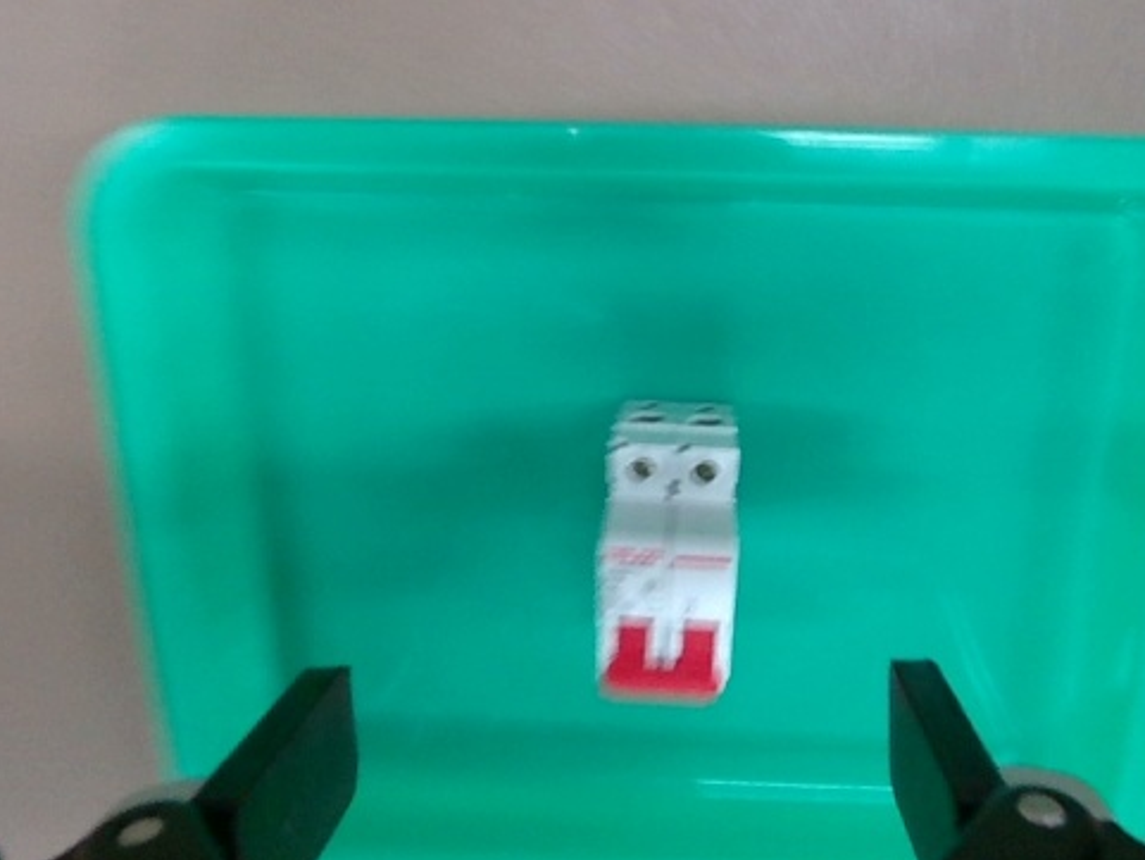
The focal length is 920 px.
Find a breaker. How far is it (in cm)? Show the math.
Location: (670, 582)
Edge pixels: (665, 701), (671, 403)
Size in pixels = sqrt((671 - 665)^2 + (701 - 403)^2) = 298 px
Actual size: about 8.8 cm
Depth = focal length * actual size / size in pixels = 920 * 8.8 / 298 = 27.2 cm
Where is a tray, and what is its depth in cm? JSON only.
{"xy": [1034, 389], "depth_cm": 29.5}
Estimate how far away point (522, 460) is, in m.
0.307
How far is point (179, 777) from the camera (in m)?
0.315
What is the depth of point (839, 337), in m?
0.292
